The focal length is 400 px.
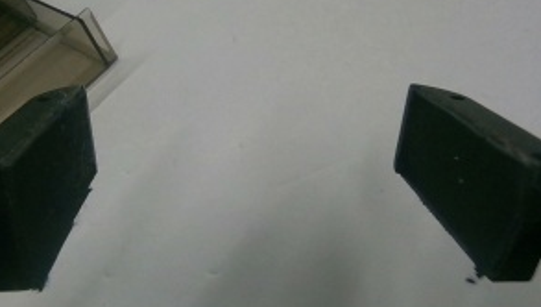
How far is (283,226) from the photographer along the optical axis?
0.13 meters

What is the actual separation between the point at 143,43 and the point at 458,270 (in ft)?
0.54

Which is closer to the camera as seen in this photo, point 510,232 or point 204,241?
point 510,232

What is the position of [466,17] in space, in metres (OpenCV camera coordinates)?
(0.079, -0.055, 0.170)

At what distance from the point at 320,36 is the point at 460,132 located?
0.10m

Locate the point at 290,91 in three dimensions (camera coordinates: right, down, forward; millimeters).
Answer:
(8, -25, 161)

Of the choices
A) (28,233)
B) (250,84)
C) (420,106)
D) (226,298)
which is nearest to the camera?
(28,233)

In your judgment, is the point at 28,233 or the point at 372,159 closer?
the point at 28,233

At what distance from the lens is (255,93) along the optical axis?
163 millimetres

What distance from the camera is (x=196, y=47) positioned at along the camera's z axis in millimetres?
185

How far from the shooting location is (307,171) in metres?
0.14

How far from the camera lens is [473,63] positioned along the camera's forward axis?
15.6 cm

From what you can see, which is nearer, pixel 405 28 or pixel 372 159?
pixel 372 159

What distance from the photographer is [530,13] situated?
16.6 cm

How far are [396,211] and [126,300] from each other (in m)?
0.09

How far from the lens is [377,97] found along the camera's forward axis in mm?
154

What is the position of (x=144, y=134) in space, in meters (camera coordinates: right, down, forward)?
(-0.052, -0.008, 0.160)

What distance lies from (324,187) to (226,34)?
0.306ft

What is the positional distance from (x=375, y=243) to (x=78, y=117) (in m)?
0.09

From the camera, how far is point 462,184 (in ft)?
0.28

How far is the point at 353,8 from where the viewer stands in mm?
183

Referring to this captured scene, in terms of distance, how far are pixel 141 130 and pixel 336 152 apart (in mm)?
79

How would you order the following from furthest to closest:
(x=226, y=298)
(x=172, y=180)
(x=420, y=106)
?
(x=172, y=180)
(x=226, y=298)
(x=420, y=106)
